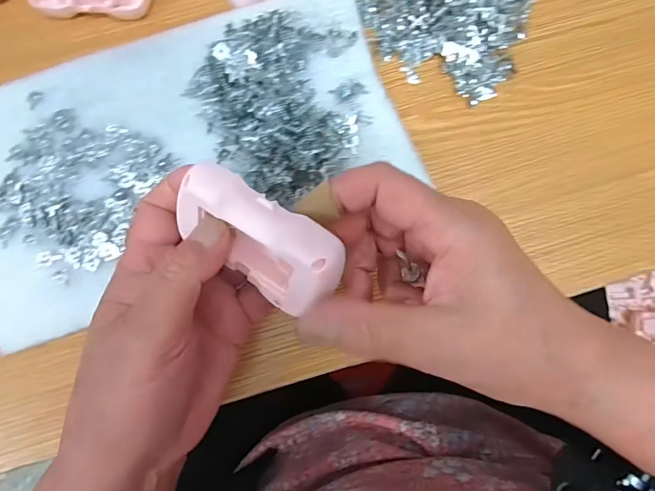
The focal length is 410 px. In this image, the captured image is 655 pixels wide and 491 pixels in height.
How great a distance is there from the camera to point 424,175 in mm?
284

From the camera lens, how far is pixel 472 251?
167 millimetres

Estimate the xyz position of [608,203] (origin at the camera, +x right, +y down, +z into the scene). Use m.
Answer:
(0.198, -0.031, 0.292)

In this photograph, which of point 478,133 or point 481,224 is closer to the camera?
point 481,224

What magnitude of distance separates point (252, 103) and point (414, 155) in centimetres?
11.7

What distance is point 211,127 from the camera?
0.281 metres

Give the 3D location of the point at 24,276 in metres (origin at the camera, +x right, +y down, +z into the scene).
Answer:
(-0.203, 0.019, 0.279)

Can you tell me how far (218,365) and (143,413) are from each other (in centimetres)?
5.6

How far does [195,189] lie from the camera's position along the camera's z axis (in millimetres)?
185

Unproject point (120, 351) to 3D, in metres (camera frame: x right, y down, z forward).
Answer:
(-0.085, 0.042, 0.173)

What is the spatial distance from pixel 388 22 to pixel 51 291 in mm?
302

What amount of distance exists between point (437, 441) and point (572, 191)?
0.205 meters

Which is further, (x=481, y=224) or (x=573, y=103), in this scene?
(x=573, y=103)

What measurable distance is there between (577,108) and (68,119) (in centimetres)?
37.1

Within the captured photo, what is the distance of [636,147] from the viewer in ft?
0.966

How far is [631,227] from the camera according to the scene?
29.0 centimetres

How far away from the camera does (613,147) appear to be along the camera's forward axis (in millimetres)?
295

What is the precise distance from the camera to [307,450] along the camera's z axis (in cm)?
34.4

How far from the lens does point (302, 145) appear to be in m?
0.267

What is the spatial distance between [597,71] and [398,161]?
168mm
